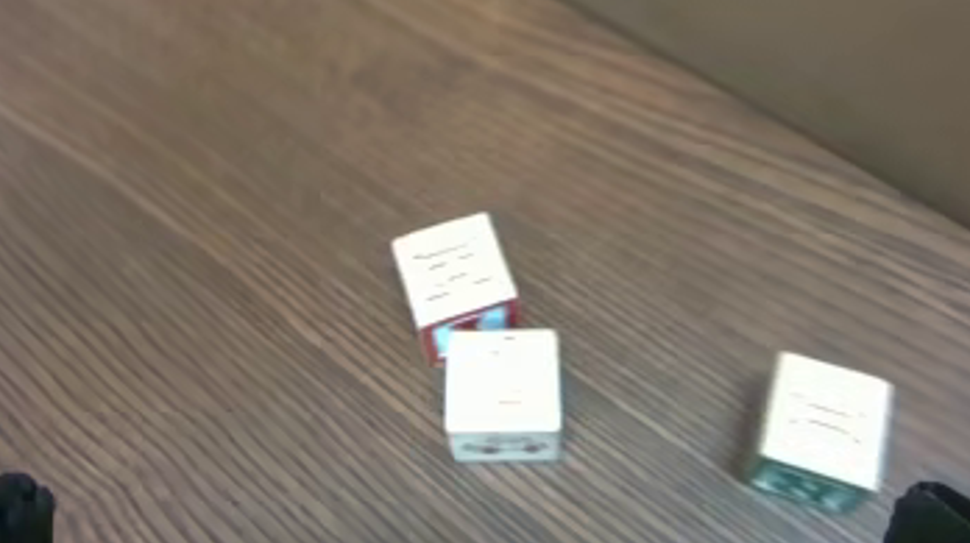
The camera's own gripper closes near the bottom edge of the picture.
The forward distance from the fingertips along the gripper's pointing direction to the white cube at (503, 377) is 13 centimetres.
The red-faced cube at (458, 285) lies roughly 17 centimetres from the fingertips.
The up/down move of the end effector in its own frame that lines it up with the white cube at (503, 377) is 8 centimetres down.
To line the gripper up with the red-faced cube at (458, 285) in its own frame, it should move 1 centimetre left and 6 centimetres down.
